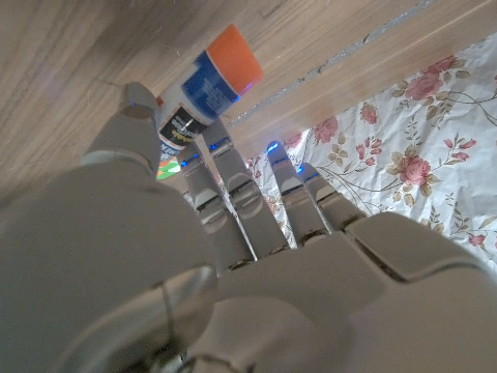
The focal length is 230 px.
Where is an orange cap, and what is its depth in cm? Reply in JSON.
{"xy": [236, 62], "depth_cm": 10.6}
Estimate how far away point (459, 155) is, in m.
0.43
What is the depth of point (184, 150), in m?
0.14
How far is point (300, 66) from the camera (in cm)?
27.3
